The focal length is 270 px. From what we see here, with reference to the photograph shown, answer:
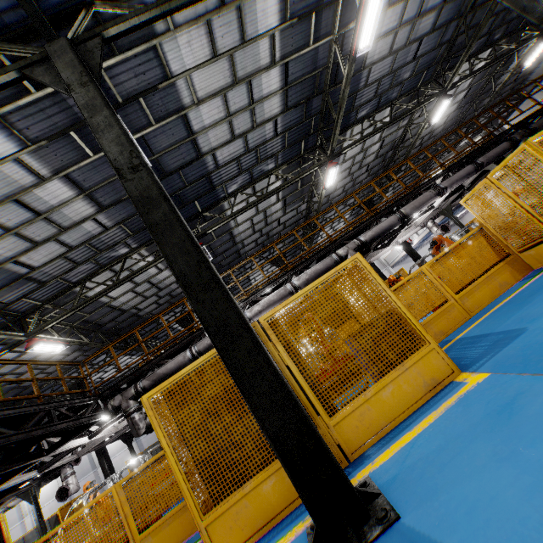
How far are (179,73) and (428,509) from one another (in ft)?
31.6

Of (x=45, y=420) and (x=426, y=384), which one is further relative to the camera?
(x=45, y=420)

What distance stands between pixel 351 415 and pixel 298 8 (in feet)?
33.8

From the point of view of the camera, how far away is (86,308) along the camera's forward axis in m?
13.6

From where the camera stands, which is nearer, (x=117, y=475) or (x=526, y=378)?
(x=526, y=378)

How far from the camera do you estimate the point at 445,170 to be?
1148 centimetres

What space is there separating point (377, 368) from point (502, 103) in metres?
33.1

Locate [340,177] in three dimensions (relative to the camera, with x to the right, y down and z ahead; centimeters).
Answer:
(462, -626, 1812)

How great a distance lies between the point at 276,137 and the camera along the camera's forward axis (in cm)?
1139

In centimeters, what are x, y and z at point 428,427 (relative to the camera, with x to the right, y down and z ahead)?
(180, 178, 310)

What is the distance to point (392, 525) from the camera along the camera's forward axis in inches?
84.6

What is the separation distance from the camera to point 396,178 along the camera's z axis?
37.7 feet

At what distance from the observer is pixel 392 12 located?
31.9ft

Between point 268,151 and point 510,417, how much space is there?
11769mm

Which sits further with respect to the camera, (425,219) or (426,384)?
(425,219)

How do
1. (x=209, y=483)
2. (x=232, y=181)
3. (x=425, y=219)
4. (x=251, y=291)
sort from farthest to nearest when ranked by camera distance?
(x=425, y=219) > (x=251, y=291) > (x=232, y=181) > (x=209, y=483)

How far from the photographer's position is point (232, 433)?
3857mm

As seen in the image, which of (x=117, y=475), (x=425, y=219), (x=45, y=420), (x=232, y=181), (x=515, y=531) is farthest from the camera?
(x=425, y=219)

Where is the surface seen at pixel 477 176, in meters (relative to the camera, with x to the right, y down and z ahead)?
(9.62, -4.46, 12.70)

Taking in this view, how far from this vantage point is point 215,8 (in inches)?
262

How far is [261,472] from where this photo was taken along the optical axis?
3561mm

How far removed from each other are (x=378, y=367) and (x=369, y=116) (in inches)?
549

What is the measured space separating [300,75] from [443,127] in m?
17.7
